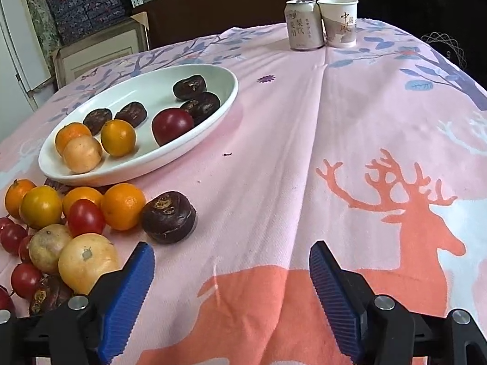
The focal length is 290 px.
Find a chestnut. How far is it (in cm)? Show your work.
Location: (168, 216)
Endpoints: (147, 233), (190, 203)
Apparent size = √((190 - 147)² + (233 - 203)²) = 52 px
Real size ≈ 3.7 cm
Depth = focal length · real size / apparent size = 290 · 3.7 / 52 = 20.6 cm
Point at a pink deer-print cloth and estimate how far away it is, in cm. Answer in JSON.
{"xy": [371, 149], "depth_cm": 21.6}
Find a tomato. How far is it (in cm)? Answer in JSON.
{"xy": [86, 218], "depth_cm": 18.3}
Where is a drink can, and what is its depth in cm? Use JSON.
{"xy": [301, 11], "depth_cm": 42.0}
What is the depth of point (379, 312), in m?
0.068
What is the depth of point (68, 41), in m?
1.408
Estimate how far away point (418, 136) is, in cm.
21.1
